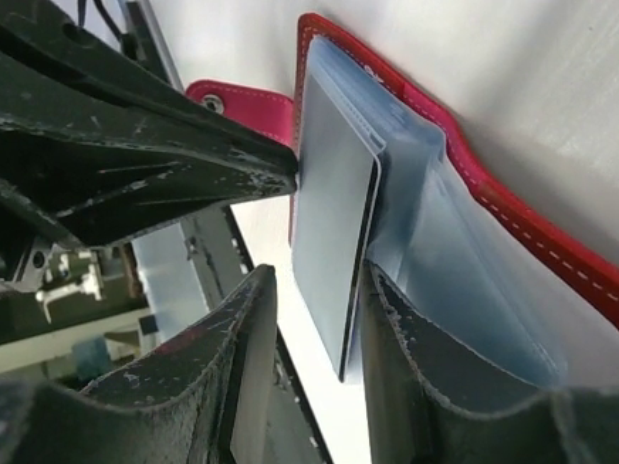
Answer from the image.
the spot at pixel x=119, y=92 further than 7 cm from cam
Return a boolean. True
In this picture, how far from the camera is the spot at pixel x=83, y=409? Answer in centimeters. 3.7
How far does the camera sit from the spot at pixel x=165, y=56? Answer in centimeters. 42.1
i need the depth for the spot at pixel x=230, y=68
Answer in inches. 11.1
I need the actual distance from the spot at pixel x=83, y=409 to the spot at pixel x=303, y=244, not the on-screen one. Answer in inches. 6.5
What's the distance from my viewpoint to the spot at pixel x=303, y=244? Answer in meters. 0.202
